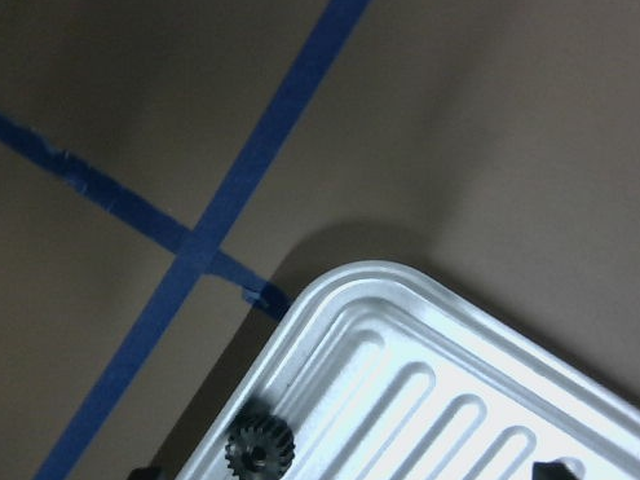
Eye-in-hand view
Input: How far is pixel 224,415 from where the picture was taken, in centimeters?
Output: Its depth is about 19.3cm.
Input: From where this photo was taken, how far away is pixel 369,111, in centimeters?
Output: 18.3cm.
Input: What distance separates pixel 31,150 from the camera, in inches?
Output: The depth is 7.4in.
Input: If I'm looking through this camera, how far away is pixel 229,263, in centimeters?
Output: Roughly 19.2cm from the viewpoint.
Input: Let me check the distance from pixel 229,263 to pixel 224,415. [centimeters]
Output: It's about 5.0cm.
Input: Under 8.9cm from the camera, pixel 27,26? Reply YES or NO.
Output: NO
